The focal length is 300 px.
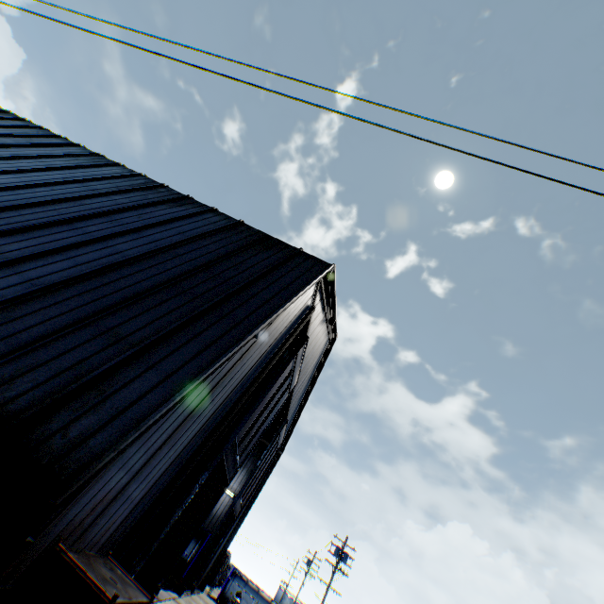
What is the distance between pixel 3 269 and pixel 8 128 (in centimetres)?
1296

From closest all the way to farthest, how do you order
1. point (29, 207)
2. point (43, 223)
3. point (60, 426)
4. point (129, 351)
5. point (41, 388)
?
point (60, 426) < point (41, 388) < point (129, 351) < point (43, 223) < point (29, 207)

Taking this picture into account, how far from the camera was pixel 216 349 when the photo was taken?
6766mm

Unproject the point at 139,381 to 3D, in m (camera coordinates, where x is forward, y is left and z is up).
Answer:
(5.68, 3.06, -1.50)

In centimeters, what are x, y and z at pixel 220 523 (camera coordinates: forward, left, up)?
(1736, 469, -1272)

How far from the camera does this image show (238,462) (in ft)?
44.0

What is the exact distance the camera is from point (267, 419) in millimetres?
15133

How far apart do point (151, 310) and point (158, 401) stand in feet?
8.59

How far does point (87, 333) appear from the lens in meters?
6.26

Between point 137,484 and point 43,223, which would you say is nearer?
point 137,484

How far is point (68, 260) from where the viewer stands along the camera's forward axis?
7.98 m

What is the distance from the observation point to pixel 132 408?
5.25 metres

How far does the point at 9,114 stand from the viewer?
54.1 ft

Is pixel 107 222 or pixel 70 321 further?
pixel 107 222

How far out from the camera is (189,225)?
11.3 meters

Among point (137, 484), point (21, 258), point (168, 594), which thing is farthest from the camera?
point (168, 594)

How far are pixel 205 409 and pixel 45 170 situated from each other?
38.7ft

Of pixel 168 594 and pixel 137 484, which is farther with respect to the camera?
pixel 168 594

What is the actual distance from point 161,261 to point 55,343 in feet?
12.1

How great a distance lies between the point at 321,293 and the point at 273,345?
3883mm

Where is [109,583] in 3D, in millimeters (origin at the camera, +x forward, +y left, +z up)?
(4359, 2772, -4066)

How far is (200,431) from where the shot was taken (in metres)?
8.30

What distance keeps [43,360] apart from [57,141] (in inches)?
591
